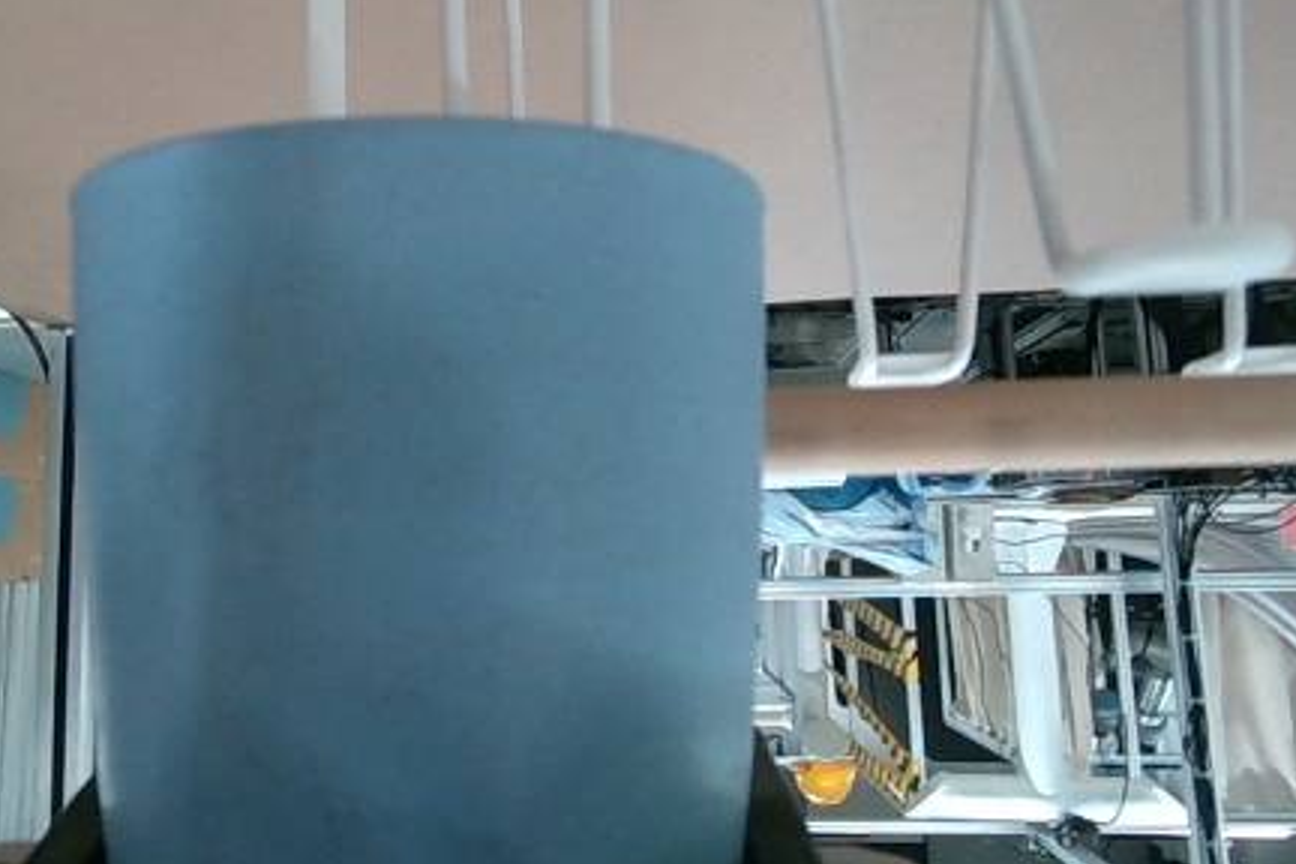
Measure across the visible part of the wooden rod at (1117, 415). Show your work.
True span ≈ 1.3 cm
Endpoints: (1116, 380), (1119, 470)
Span in pixels = √((1119 - 1116)² + (470 - 380)²) = 90 px
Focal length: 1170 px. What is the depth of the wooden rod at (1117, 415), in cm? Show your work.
Distance from the camera = focal length × true span / span in pixels = 1170 × 1.3 / 90 = 16.9 cm
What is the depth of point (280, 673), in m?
0.101
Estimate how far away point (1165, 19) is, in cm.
41.5
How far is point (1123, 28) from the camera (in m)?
0.423
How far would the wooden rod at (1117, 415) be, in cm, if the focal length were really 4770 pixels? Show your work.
Distance from the camera = focal length × true span / span in pixels = 4770 × 1.3 / 90 = 68.9 cm
